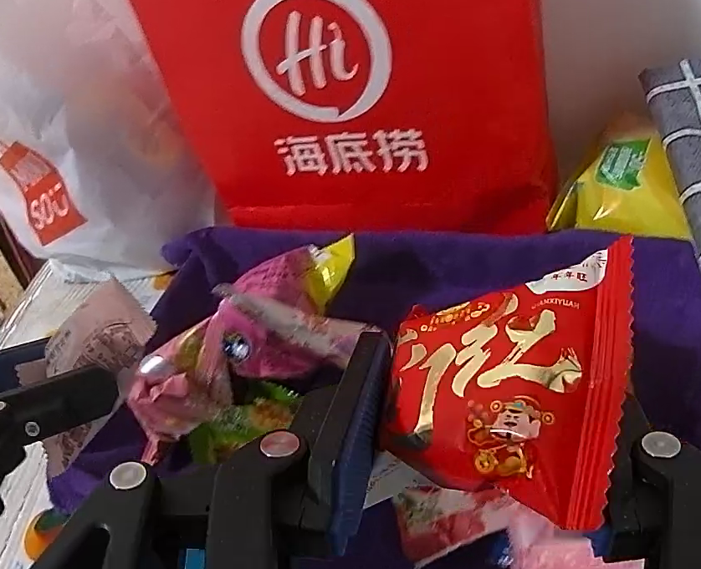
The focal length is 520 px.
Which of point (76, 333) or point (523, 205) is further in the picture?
point (523, 205)

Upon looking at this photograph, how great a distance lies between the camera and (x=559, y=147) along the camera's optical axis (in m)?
0.359

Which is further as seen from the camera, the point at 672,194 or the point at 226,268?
the point at 226,268

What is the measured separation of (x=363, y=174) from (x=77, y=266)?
12.09 inches

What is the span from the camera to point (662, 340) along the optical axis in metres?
0.227

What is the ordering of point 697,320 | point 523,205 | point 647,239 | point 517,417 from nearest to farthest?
point 517,417, point 697,320, point 647,239, point 523,205

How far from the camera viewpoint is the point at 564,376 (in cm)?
8.0

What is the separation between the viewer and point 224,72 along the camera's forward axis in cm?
27.5

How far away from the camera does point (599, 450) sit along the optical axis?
0.230ft

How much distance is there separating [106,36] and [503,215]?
0.309m

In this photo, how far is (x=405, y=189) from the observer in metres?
0.298

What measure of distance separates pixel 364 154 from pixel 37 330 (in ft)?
1.185

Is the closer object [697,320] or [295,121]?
[697,320]

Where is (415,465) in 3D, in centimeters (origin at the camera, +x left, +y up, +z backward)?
(-1.1, -3.5, -9.4)

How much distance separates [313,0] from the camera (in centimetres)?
22.5

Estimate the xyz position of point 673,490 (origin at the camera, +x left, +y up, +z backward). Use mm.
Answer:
(-45, -33, -61)

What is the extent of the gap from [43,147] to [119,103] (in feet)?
0.221

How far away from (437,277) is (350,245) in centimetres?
6.0

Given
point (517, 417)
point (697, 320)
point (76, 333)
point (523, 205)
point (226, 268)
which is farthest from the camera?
point (226, 268)

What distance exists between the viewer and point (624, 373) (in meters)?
0.075

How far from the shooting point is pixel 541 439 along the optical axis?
0.252 feet

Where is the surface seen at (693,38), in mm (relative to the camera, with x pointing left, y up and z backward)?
(-229, 166, -264)

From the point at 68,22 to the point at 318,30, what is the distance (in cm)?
20.3
